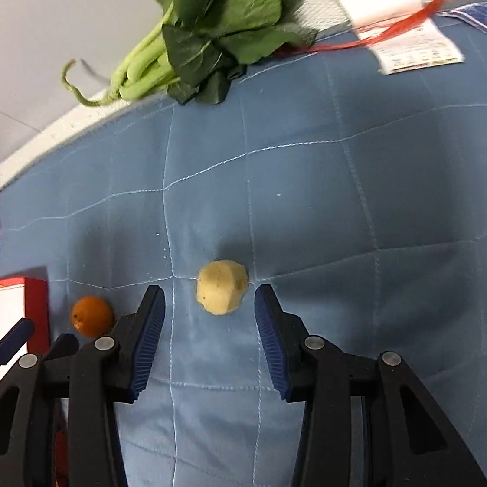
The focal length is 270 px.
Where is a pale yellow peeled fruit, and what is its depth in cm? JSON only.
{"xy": [222, 292], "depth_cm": 13.8}
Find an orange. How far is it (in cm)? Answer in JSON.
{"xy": [92, 315], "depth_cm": 18.2}
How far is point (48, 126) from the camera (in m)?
0.31
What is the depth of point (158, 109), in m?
0.21
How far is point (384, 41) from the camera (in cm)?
11.6
